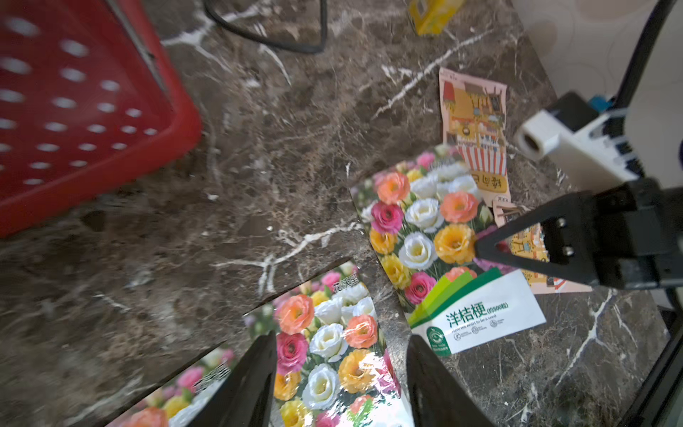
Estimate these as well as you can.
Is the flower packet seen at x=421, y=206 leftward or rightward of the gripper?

right

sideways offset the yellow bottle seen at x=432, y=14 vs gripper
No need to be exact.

right 12 centimeters

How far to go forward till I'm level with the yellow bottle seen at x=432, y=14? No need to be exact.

approximately 30 centimeters

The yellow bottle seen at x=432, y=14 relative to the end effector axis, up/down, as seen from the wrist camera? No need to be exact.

up 16 centimeters

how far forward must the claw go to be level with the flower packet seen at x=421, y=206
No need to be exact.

approximately 16 centimeters

